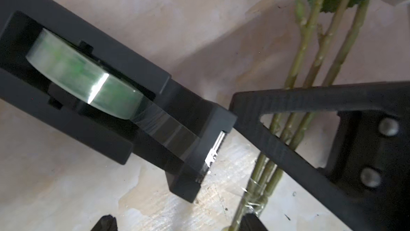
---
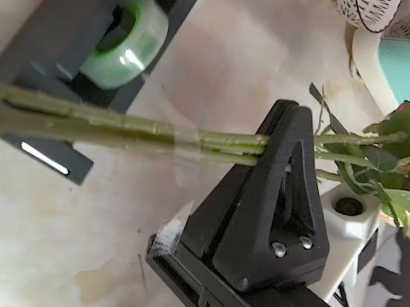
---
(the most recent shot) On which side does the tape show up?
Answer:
left
